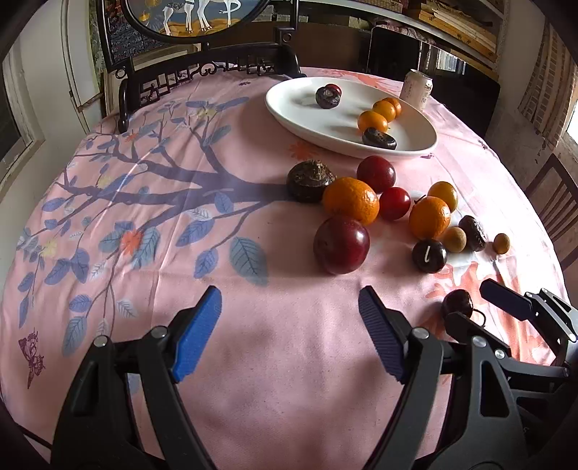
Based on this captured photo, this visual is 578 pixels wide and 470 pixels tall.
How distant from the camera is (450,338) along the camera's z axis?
0.407ft

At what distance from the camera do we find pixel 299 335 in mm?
131

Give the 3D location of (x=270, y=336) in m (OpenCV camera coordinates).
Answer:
(-0.012, 0.068, 0.130)

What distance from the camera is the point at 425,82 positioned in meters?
0.325

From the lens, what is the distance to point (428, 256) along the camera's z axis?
147mm

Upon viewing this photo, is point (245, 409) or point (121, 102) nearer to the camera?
point (245, 409)

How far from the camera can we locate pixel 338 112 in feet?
1.006

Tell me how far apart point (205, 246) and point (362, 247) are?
0.383 feet

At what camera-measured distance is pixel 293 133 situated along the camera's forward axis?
0.256 meters

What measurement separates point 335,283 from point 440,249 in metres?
0.090

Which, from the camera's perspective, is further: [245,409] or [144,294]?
[144,294]

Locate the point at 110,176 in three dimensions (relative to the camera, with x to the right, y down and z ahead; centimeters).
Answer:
(-23.6, -7.0, 21.8)

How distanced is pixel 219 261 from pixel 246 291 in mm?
31

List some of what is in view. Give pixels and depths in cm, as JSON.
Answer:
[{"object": "dark carved chair", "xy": [202, 72], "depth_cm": 35.3}, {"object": "big red plum", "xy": [341, 244], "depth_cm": 13.7}]

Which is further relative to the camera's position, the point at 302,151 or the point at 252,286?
the point at 302,151

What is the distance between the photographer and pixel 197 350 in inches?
3.03

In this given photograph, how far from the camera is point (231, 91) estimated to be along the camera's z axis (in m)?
0.364

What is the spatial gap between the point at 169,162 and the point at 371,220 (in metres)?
0.228
